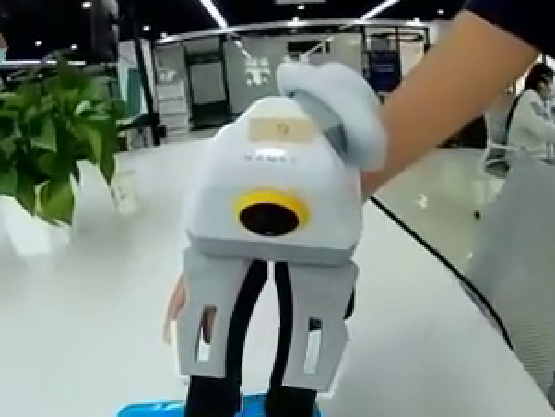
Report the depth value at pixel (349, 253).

Approximately 17.3 cm

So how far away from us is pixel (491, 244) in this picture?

Approximately 39.8 cm

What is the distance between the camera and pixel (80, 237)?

Approximately 66.6 cm

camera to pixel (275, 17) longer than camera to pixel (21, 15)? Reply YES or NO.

YES

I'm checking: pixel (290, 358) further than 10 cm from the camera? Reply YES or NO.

YES

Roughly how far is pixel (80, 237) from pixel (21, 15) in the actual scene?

Approximately 457.2 cm

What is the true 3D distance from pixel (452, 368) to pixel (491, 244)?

Approximately 17.4 cm

